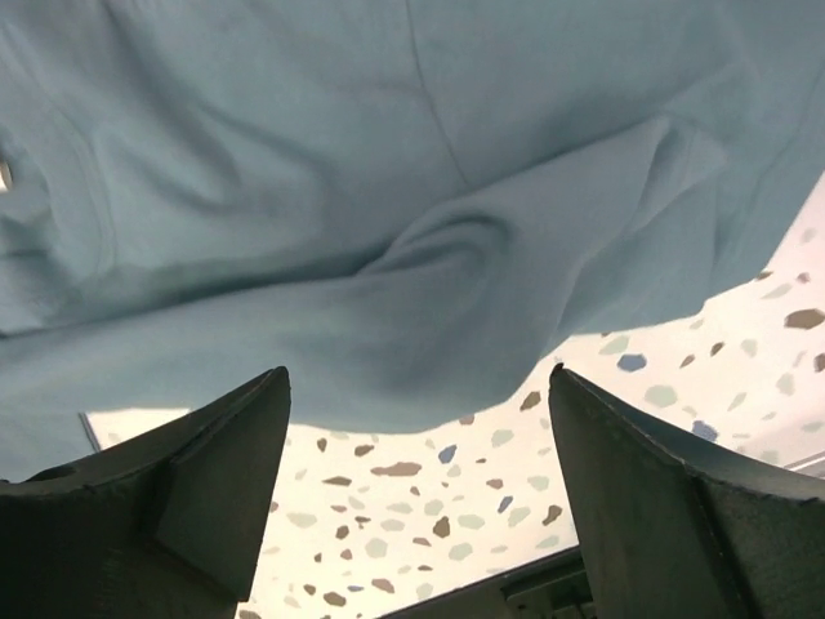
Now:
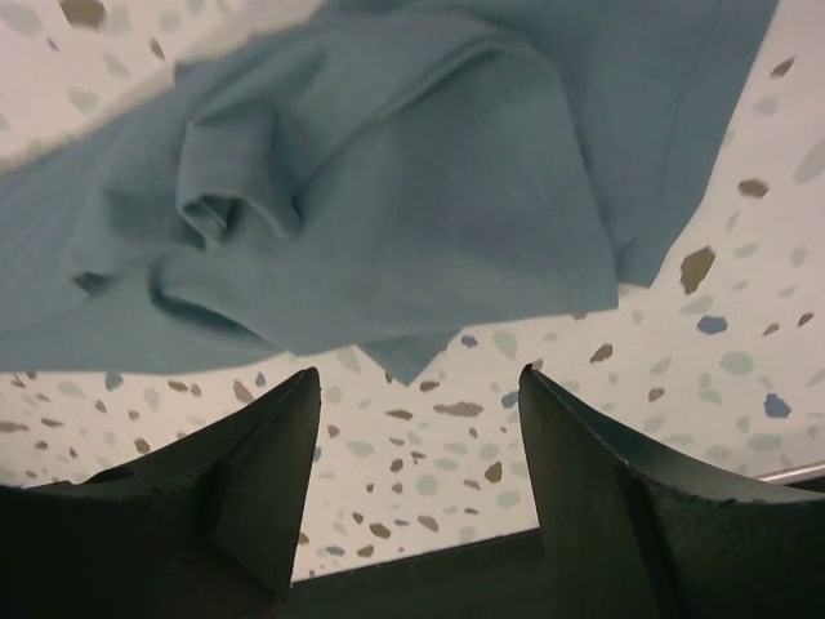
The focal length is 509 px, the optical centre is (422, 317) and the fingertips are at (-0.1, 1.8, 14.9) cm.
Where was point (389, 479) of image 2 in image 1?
[337, 546]
